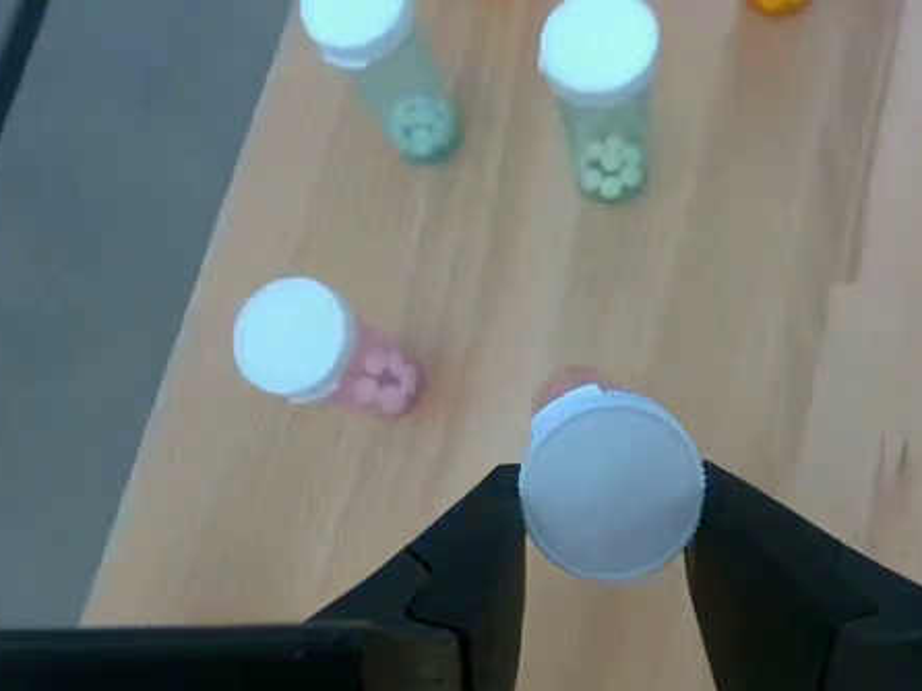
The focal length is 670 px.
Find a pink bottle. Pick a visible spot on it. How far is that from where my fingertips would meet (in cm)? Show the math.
Where the fingertips would meet: at (600, 496), depth ≈ 11.0 cm
Pink bottle: at (317, 358), depth ≈ 14.3 cm
Ahead = object depth − fingertip depth = 14.3 − 11.0 = 3.3 cm
Right of the fingertips ≈ -5.7 cm
Down from the fingertips ≈ -2.3 cm
Straight-line distance = √(ahead² + right² + down²) = √(3.3² + (-5.7)² + (-2.3)²) = 7.0 cm
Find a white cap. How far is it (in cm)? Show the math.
Position in the image: (610, 478)
Edge pixels: (591, 577), (632, 393)
Apparent size = √((632 − 591)² + (577 − 393)²) = 189 px
Real size ≈ 2.6 cm
Distance from the camera = focal length × real size ÷ apparent size = 670 × 2.6 ÷ 189 = 9.2 cm
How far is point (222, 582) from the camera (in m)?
0.200
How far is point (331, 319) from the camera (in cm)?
14.4
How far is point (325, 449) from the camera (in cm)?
20.3
